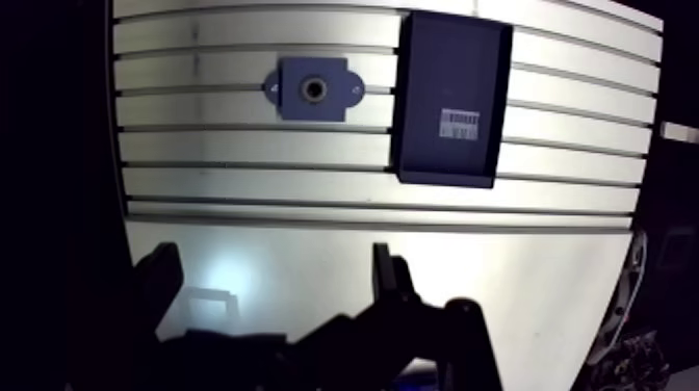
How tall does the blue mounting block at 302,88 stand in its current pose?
The blue mounting block at 302,88 stands 2.8cm high.
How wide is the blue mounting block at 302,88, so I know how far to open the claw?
The blue mounting block at 302,88 measures 7.3cm across.
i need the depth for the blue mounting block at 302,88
The camera depth at the blue mounting block at 302,88 is 44.1cm.
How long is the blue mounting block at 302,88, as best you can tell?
From one end to the other, the blue mounting block at 302,88 is roughly 12.0cm.
